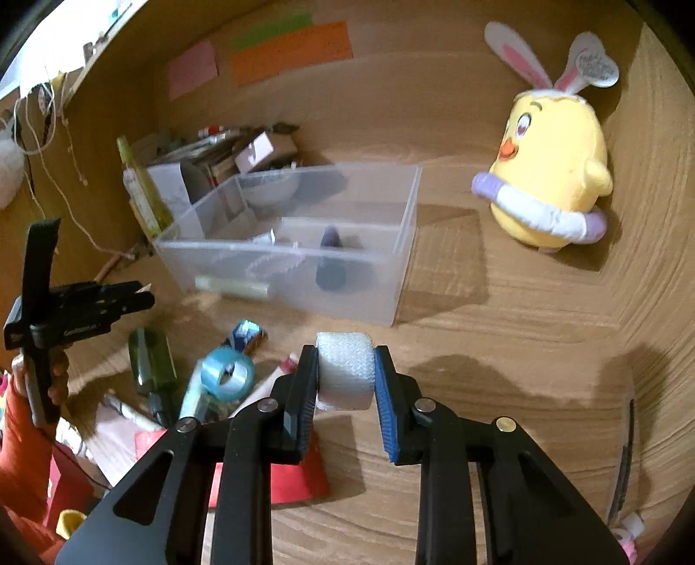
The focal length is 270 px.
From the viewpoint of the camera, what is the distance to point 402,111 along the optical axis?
30.6 centimetres

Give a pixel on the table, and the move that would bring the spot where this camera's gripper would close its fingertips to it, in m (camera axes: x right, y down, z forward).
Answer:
[500, 326], offset (0.127, -0.006, 0.060)

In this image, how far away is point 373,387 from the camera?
0.108 metres

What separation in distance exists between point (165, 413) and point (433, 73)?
46.3cm

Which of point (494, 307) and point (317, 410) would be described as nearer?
point (317, 410)

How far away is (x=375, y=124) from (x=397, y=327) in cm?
29.4

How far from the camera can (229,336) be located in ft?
0.760

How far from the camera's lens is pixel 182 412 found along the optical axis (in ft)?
0.537

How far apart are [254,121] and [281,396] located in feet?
1.496

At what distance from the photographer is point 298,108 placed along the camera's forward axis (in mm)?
346

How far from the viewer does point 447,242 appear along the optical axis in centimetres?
27.6

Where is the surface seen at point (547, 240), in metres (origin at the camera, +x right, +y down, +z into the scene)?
(0.200, -0.047, 0.203)

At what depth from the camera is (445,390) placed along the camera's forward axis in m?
0.164

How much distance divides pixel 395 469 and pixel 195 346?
0.205 metres

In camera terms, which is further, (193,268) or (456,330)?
(193,268)

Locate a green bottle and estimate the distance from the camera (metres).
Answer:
(152, 361), 0.172 metres

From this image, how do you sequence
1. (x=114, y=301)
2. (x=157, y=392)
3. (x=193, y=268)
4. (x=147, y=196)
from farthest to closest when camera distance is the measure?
(x=147, y=196) > (x=193, y=268) > (x=114, y=301) > (x=157, y=392)

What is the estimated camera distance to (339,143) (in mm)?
371

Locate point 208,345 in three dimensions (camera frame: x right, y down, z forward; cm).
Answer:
(-12.6, 5.4, 22.7)

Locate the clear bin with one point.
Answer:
[304,244]

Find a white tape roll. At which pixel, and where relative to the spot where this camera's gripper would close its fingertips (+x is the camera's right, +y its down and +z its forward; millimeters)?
(344, 370), offset (0, -2, -19)
